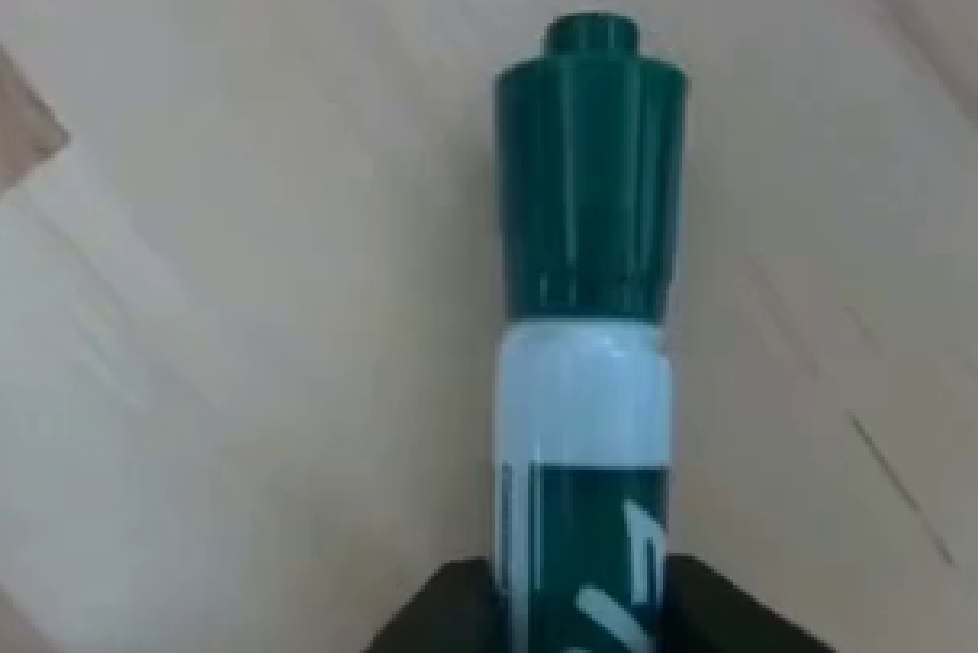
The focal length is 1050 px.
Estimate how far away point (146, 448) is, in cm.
10.0
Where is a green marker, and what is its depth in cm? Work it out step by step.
Pixel: (593, 98)
Edges: (497, 505), (664, 508)
Apparent size = sqrt((664 - 497)**2 + (508 - 505)**2) = 167 px
Real size ~ 1.5 cm
Distance = focal length * real size / apparent size = 1050 * 1.5 / 167 = 9.4 cm
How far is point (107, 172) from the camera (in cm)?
9.8
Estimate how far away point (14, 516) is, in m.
0.10
